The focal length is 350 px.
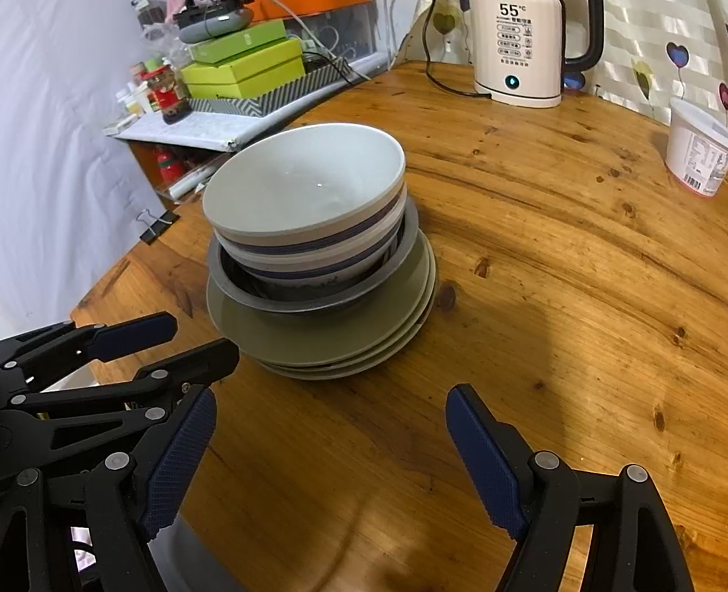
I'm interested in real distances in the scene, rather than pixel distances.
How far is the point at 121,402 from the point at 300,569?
0.12 metres

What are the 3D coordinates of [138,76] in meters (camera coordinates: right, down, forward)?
(-0.661, -0.672, 0.729)

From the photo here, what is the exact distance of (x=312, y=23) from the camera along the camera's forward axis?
0.54 m

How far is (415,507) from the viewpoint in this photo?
0.508ft

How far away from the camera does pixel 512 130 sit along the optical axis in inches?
14.45

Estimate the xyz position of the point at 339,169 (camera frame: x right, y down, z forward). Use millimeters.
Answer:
(-14, -78, 203)

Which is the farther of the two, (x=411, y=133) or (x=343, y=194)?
(x=411, y=133)

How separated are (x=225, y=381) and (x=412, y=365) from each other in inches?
4.86

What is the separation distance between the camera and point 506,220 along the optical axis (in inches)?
10.66

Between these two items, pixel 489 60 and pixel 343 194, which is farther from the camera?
pixel 489 60

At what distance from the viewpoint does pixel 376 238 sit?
0.16 m

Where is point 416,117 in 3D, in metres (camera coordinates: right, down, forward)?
(0.074, -0.233, 0.411)

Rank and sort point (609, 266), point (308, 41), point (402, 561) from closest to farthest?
point (402, 561), point (609, 266), point (308, 41)

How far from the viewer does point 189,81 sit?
580 mm

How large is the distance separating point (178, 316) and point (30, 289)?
41.40 inches

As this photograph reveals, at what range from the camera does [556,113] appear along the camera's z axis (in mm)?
396

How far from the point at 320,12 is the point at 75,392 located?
0.73 metres

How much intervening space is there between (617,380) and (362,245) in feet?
0.60

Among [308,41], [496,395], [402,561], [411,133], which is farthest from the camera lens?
[308,41]

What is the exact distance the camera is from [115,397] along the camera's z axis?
0.10 meters

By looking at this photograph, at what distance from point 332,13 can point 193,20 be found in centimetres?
28.4

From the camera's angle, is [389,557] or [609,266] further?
[609,266]

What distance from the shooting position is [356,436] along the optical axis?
7.27 inches
